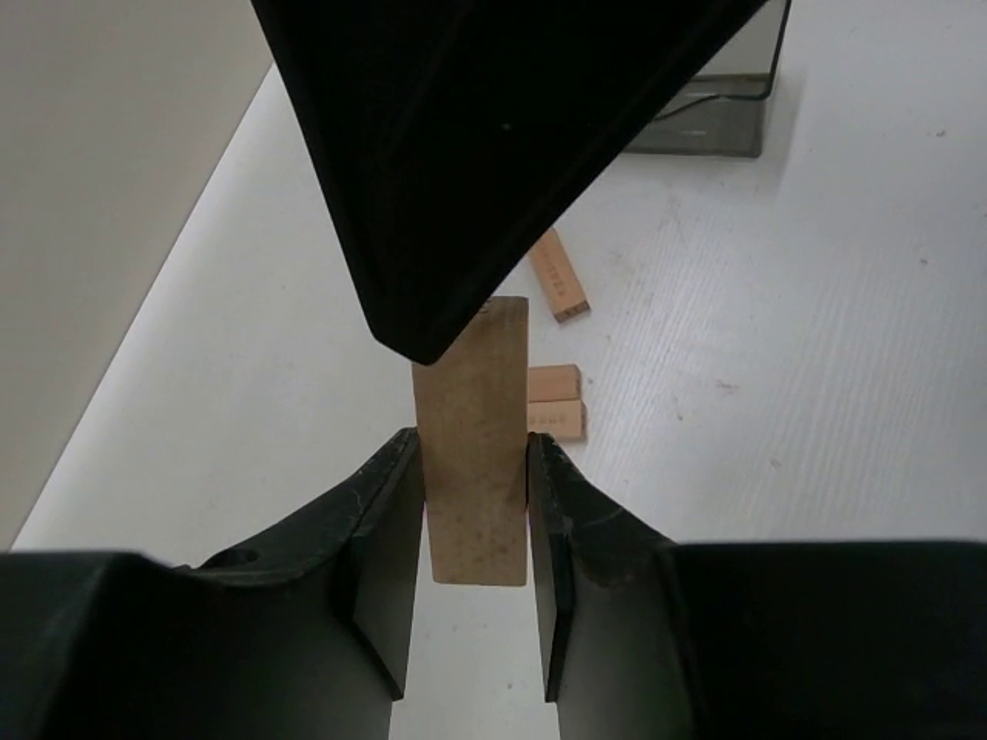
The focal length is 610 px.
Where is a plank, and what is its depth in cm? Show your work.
Pixel: (471, 396)
Edge pixels: (421, 441), (525, 441)
Span in the image = 525 - 421 = 104 px
True span ≈ 2.3 cm
Depth = focal length × true span / span in the image = 610 × 2.3 / 104 = 13.5 cm
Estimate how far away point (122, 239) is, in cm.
55.2
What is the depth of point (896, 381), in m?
0.34
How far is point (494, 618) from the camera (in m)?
0.38
